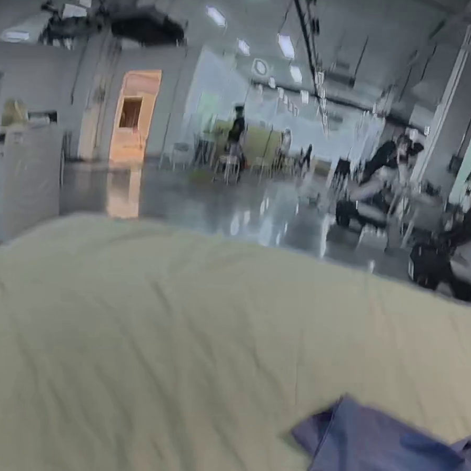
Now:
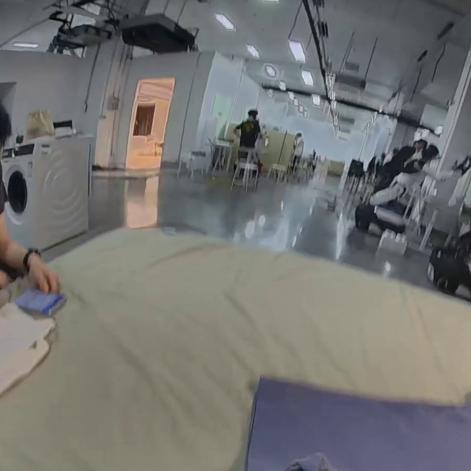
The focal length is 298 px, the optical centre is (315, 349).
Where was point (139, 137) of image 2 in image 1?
[124, 129]
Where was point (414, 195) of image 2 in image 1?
[398, 193]
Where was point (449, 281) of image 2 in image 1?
[429, 278]
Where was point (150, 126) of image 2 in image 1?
[137, 119]
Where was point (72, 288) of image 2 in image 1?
out of view
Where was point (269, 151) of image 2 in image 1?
[252, 145]
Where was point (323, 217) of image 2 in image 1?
[306, 213]
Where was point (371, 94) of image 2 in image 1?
[361, 93]
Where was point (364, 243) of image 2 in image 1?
[344, 239]
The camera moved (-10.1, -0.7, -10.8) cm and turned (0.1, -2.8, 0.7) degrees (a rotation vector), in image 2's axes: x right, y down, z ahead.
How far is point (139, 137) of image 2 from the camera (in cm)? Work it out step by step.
Same point in image 1: (124, 129)
Lens distortion: too large to triangulate
Depth by eye ≈ 482.5 cm
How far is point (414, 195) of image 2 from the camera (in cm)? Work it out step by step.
Same point in image 1: (398, 193)
Lens distortion: too large to triangulate
Depth by eye ≈ 358.6 cm
